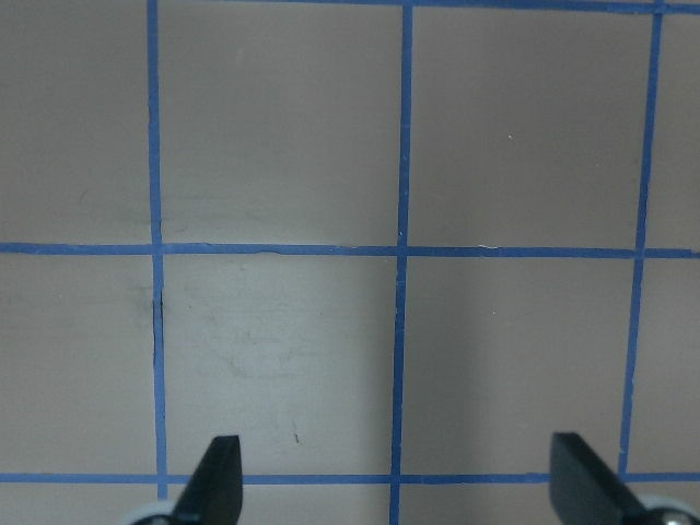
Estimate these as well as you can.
Q: What is the depth value of the surface at (13, 436)? Tell me briefly.
A: The surface at (13, 436) sits 511 millimetres from the camera.
Q: In three-dimensional space, how far apart are the surface at (403, 408) and the surface at (13, 436)? Use a full sentence.
A: In the real scene, the surface at (403, 408) and the surface at (13, 436) are separated by 398 millimetres, point to point.
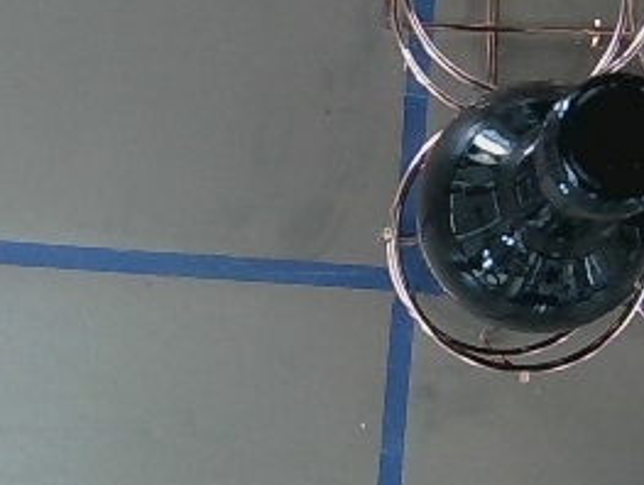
Q: What is the depth value of the surface at (116, 390)? Tell me briefly.
A: The surface at (116, 390) sits 486 millimetres from the camera.
Q: In three-dimensional space, how far apart are the surface at (33, 170) and the surface at (184, 297)? Use a full sentence.
A: In the real scene, the surface at (33, 170) and the surface at (184, 297) are separated by 83 millimetres, point to point.
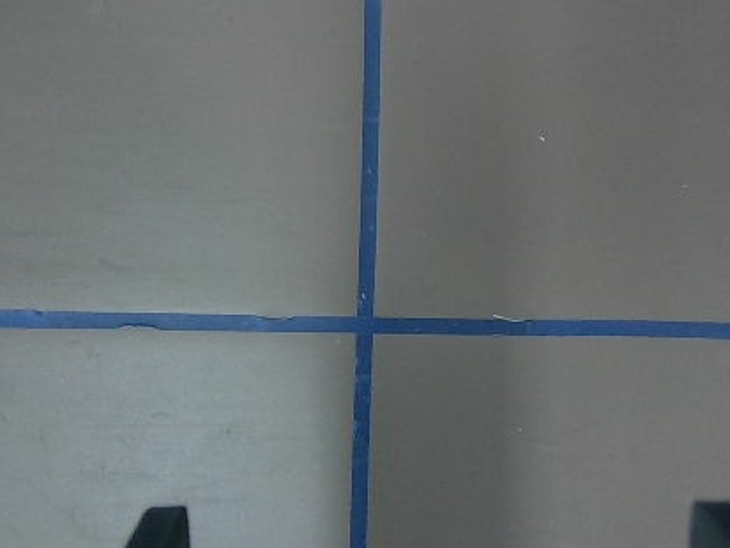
Q: What is the depth value of the surface at (349, 211)? Tell me briefly.
A: The surface at (349, 211) sits 483 millimetres from the camera.
Q: In three-dimensional space, how far apart are the surface at (60, 540) and the surface at (568, 508)? Use a full sentence.
A: In the real scene, the surface at (60, 540) and the surface at (568, 508) are separated by 303 millimetres, point to point.
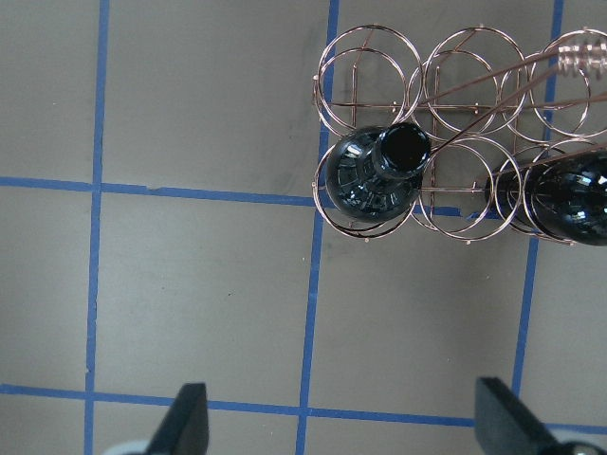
Q: What is the depth value of the surface at (210, 65)? Tell me briefly.
A: The surface at (210, 65) sits 467 millimetres from the camera.
Q: In three-dimensional space, how far apart are the surface at (24, 214) and the surface at (175, 18)? Use a full sentence.
A: In the real scene, the surface at (24, 214) and the surface at (175, 18) are separated by 271 millimetres, point to point.
